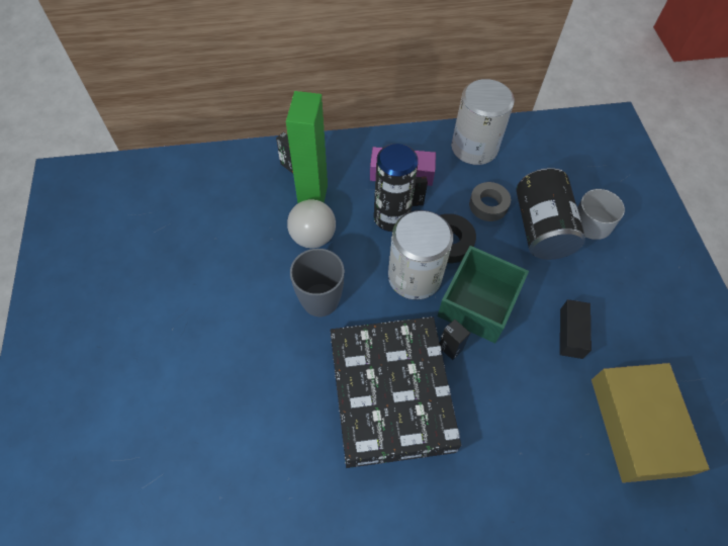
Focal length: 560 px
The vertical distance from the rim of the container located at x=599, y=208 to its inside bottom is 0.038 m.
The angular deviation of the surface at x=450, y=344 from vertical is 0 deg.
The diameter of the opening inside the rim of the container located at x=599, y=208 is 0.057 m.
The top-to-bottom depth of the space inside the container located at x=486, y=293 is 0.045 m.
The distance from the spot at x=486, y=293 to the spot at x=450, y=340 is 0.114 m.
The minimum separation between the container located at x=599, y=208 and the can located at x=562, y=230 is 0.010 m.
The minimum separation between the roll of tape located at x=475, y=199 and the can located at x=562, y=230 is 0.010 m.
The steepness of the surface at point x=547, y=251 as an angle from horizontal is 90 deg.
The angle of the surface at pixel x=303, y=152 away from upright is 0 deg.
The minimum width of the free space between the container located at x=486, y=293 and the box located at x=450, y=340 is 0.021 m.
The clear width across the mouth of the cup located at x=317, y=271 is 0.062 m.
